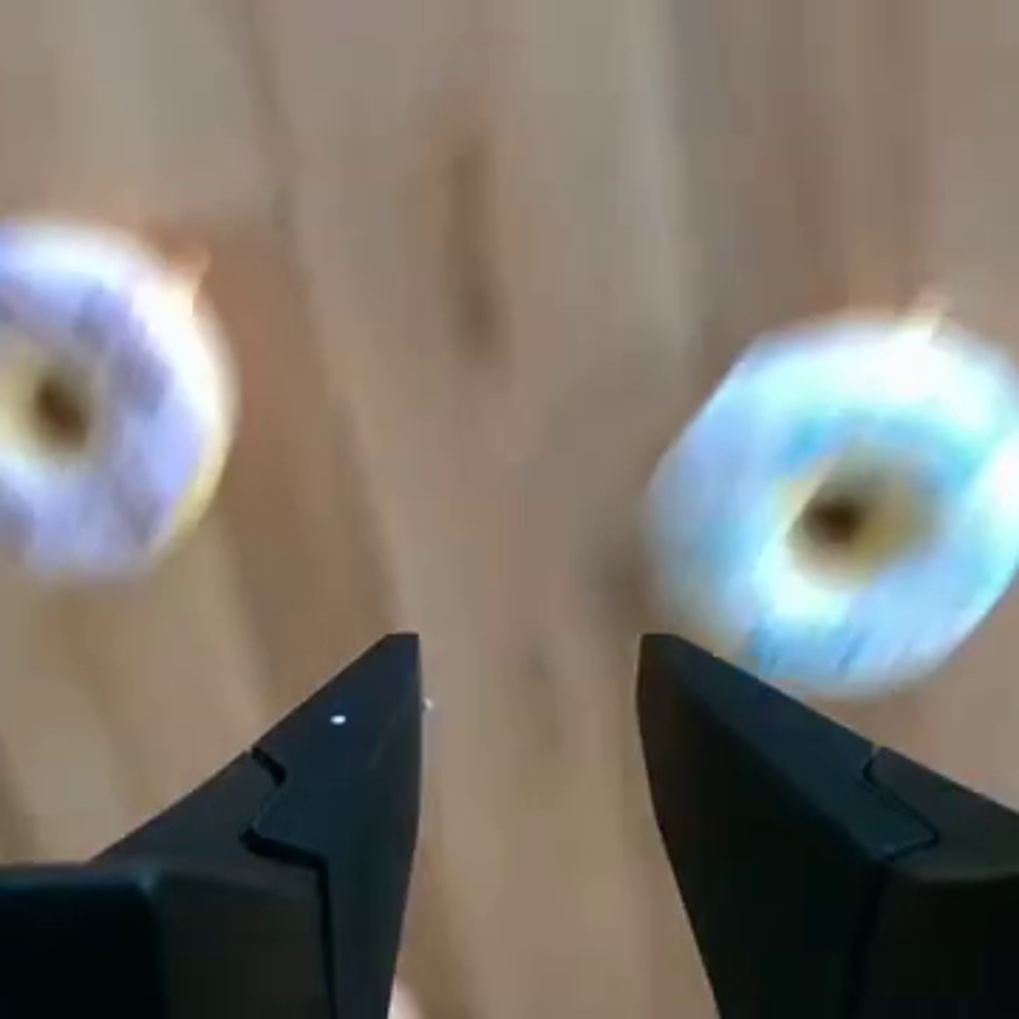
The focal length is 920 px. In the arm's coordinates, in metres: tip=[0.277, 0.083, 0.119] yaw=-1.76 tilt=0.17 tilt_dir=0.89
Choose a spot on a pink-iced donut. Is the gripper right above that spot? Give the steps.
Pink-iced donut: pixel (60, 425)
Going straight down, the gripper lands at: (578, 445)
Offset right in the picture ≈ -0.122 m
Offset up in the picture ≈ 0.008 m
Picture right, in the arm's axes = (cos(yaw), sin(yaw)) = (cos(-1.76), sin(-1.76)) = (-0.188, -0.982)
Picture up, in the arm's axes = (-sin(yaw), cos(yaw)) = (0.982, -0.188)
Move = offset right · picture right + offset up · picture up = -0.122 · (-0.188, -0.982) + 0.008 · (0.982, -0.188) = (0.031, 0.118) m
New position = tip + move = (0.277, 0.083) + (0.031, 0.118) = (0.308, 0.201) m
Length of the move = √(0.031² + 0.118²) = 0.122 m
Lined up (within 0.02 m)? 0.122 ≥ 0.02, so no
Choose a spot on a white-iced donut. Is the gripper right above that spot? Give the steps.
White-iced donut: pixel (844, 539)
Going straight down, the gripper lands at: (578, 445)
Offset right in the picture ≈ 0.060 m
Offset up in the picture ≈ -0.014 m
Picture right, in the arm's axes = (cos(yaw), sin(yaw)) = (cos(-1.76), sin(-1.76)) = (-0.188, -0.982)
Picture up, in the arm's axes = (-sin(yaw), cos(yaw)) = (0.982, -0.188)
Move = offset right · picture right + offset up · picture up = 0.060 · (-0.188, -0.982) + (-0.014) · (0.982, -0.188) = (-0.025, -0.056) m
New position = tip + move = (0.277, 0.083) + (-0.025, -0.056) = (0.252, 0.027) m
Length of the move = √((-0.025)² + (-0.056)²) = 0.061 m
Lined up (within 0.02 m)? 0.061 ≥ 0.02, so no
